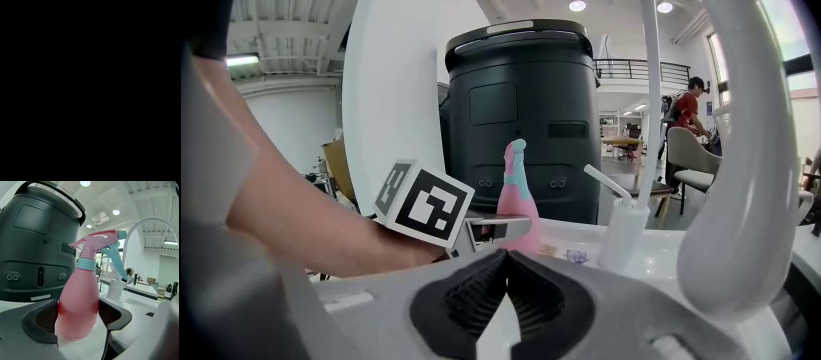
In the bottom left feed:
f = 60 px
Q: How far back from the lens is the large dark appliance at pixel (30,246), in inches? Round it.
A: 6 inches
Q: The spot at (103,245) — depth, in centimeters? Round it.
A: 10 centimeters
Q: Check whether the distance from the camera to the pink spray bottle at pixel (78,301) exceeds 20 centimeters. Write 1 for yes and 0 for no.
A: 0
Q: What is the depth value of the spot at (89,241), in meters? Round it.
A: 0.10 meters
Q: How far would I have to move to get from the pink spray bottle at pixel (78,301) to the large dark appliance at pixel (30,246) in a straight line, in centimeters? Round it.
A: 26 centimeters
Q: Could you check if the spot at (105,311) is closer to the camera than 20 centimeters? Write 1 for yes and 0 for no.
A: 1
